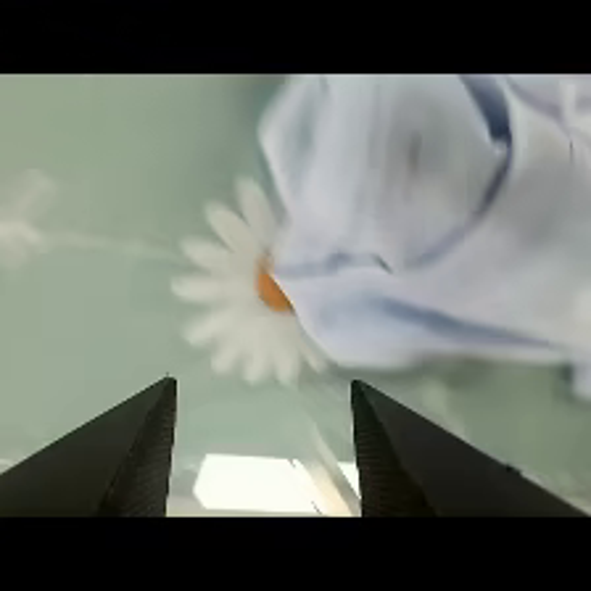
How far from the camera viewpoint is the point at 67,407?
31.1 cm

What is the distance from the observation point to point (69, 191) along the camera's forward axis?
0.952 feet

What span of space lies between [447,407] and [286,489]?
0.11 meters

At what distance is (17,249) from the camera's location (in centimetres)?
28.7

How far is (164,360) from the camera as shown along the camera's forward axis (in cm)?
32.0

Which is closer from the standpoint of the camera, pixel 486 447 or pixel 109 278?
pixel 109 278

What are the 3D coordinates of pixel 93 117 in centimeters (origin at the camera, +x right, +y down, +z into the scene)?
(-8.3, -8.6, 29.0)

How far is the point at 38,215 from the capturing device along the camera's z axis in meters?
0.29

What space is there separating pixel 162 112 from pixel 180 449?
6.80 inches

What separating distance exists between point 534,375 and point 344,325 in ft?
0.48

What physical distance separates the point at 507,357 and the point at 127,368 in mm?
235

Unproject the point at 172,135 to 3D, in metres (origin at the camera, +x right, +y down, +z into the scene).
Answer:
(-0.049, -0.081, 0.302)

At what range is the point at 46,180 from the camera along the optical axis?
0.29 m

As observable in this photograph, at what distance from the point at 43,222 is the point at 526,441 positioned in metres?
0.33

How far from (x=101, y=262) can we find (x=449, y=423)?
0.770 ft

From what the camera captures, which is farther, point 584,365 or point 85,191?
point 584,365

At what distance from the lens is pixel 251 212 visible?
320mm

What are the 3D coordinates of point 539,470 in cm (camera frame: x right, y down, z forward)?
(18.2, 11.4, 43.7)

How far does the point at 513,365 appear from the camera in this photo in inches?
15.83

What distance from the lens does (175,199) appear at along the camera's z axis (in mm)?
307
